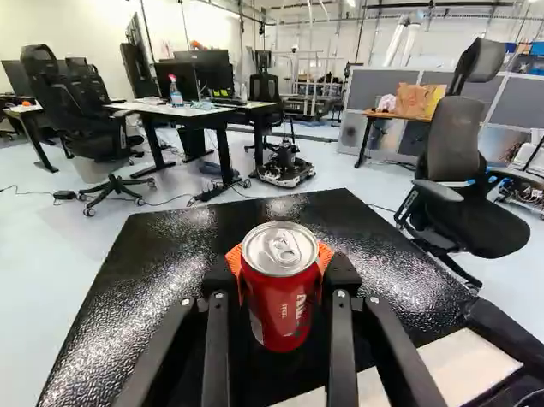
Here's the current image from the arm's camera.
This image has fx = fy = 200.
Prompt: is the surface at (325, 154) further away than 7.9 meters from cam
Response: Nope

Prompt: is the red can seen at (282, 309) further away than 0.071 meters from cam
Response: Yep

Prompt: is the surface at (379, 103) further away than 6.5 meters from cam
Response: Nope

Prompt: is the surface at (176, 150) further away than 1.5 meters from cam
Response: Yep

